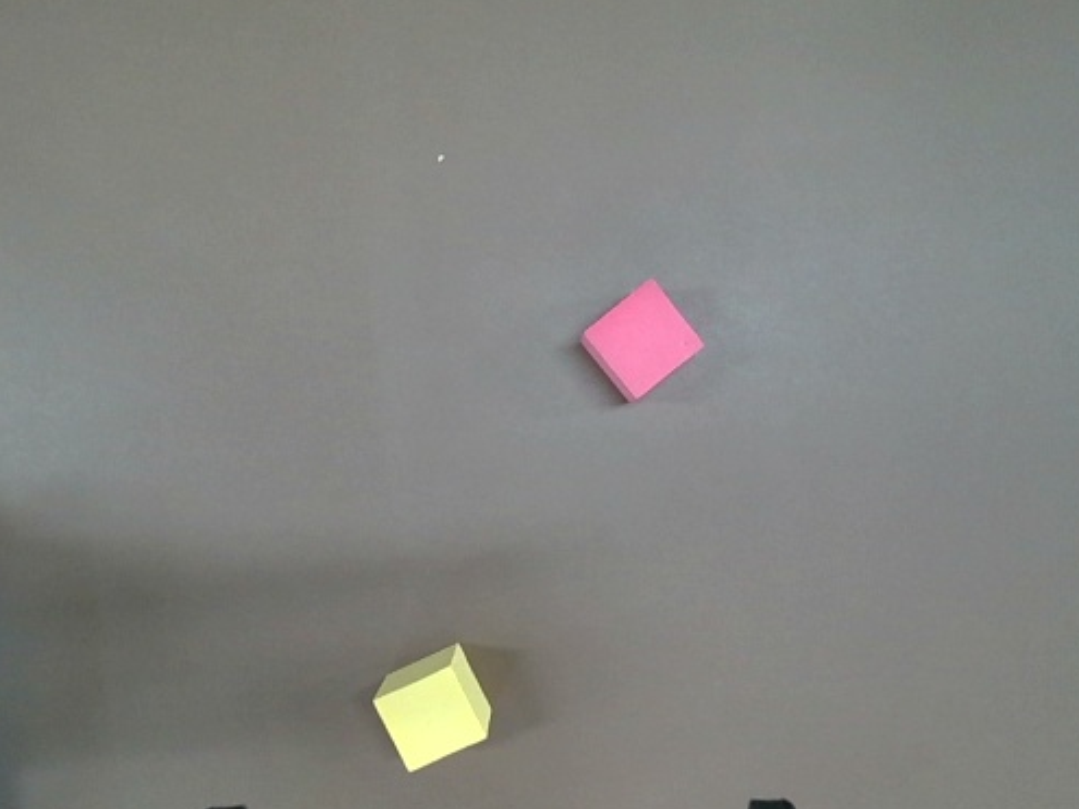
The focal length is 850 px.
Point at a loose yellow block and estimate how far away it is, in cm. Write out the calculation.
Location: (434, 707)
Endpoints: (386, 732), (479, 685)
Span in the image = sqrt((479 - 386)^2 + (732 - 685)^2) = 104 px
Real span ≈ 7.4 cm
Distance = focal length * real span / span in the image = 850 * 7.4 / 104 = 60.5 cm
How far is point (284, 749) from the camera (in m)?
0.662
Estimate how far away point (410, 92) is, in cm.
60.7
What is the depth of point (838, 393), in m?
0.629
